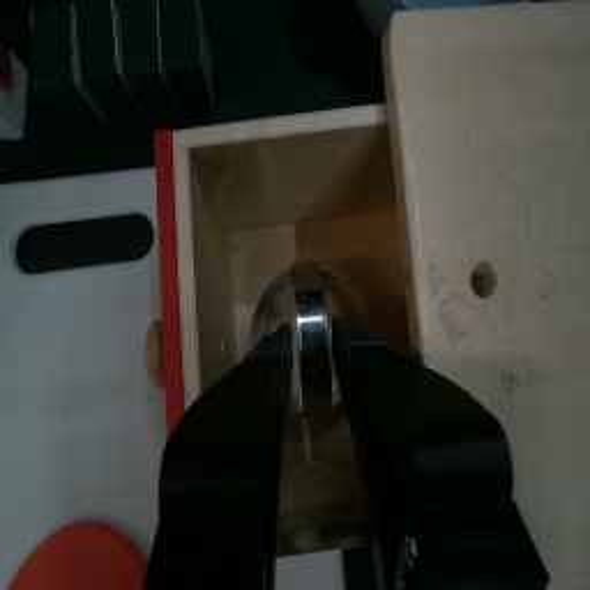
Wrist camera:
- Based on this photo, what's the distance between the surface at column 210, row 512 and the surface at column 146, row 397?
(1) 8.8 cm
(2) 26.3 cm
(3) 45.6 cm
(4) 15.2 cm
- 4
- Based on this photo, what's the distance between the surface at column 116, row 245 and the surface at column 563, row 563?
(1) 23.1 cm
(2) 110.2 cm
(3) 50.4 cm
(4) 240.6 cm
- 1
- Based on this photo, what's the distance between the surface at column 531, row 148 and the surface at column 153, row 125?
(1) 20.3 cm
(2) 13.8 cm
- 1
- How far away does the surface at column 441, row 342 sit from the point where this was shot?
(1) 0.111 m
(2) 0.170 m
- 1
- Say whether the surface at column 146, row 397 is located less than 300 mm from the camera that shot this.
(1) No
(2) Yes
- 2
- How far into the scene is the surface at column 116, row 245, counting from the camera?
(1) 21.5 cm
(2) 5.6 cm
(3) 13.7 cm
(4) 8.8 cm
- 1
